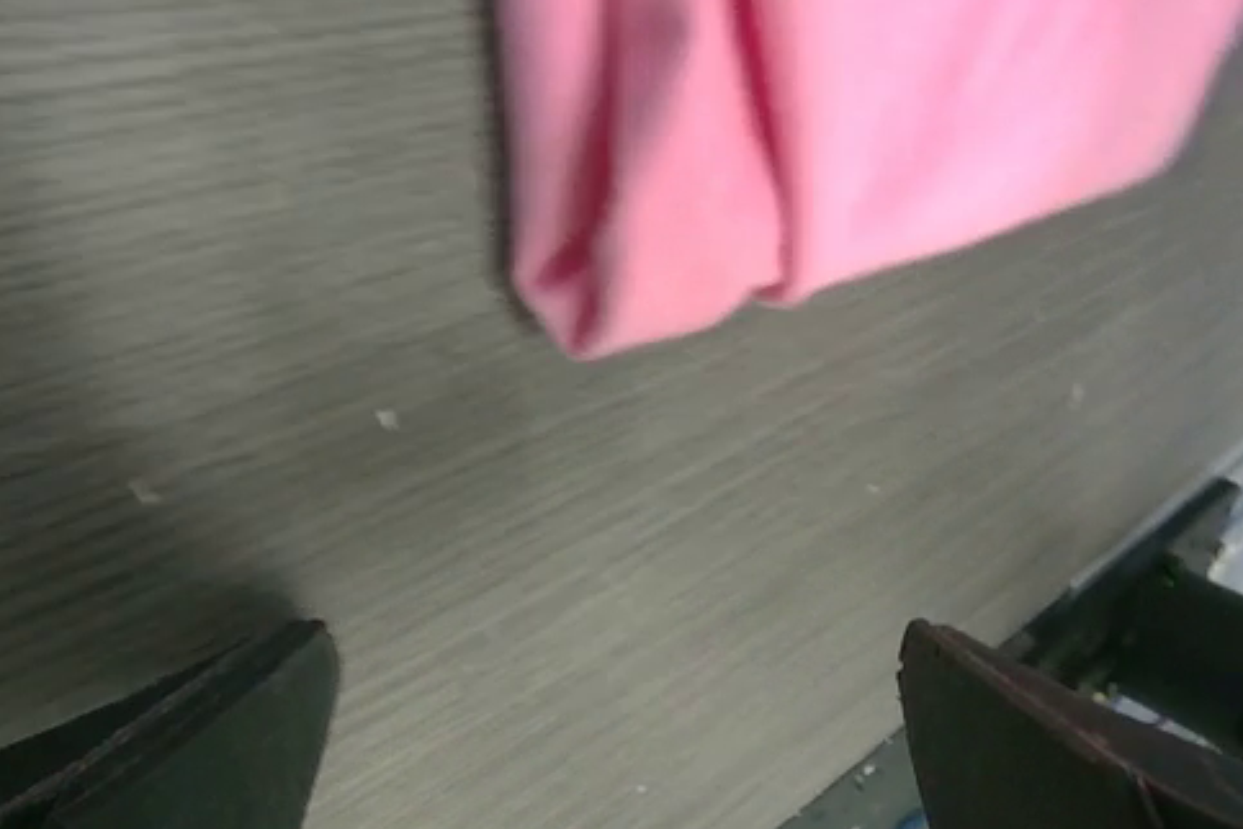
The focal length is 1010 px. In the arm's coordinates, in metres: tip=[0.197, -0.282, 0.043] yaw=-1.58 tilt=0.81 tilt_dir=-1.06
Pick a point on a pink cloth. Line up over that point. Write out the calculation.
Pink cloth: at (778, 93)
Where the gripper would land: (479, 551)
Error right in the image ≈ 0.039 m
Error up in the image ≈ 0.071 m
Image right, in the arm's axes = (cos(yaw), sin(yaw)) = (cos(-1.58), sin(-1.58)) = (-0.009, -1.000)
Image up, in the arm's axes = (-sin(yaw), cos(yaw)) = (1.000, -0.009)
Move = error right × image right + error up × image up = 0.039 × (-0.009, -1.000) + 0.071 × (1.000, -0.009) = (0.071, -0.040) m
New position = tip + move = (0.197, -0.282) + (0.071, -0.040) = (0.268, -0.322) m
Length of the move = √(0.071² + (-0.040)²) = 0.081 m
Already lined up (within 0.02 m)? 0.081 ≥ 0.02, so no
